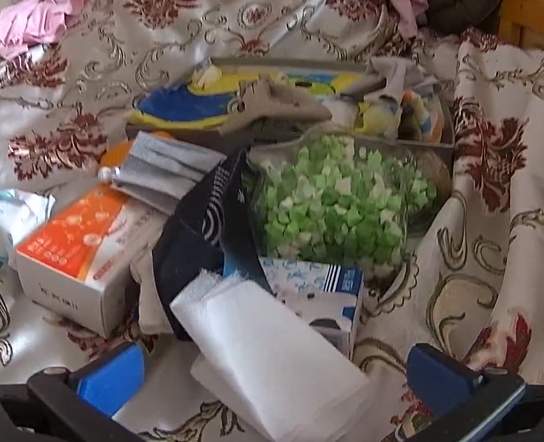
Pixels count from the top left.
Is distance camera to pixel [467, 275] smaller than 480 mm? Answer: Yes.
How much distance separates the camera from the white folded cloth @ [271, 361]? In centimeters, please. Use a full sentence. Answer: From where the picture was taken, the white folded cloth @ [271, 361] is about 19.0 cm away.
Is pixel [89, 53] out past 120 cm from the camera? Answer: No.
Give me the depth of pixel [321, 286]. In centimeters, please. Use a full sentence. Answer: From the viewpoint of this photo, pixel [321, 286] is 23.9 cm away.
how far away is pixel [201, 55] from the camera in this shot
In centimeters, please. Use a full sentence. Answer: The range from the camera to pixel [201, 55] is 63.7 cm.
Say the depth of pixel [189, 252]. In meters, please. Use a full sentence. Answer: The estimated depth of pixel [189, 252] from the camera is 0.222 m.
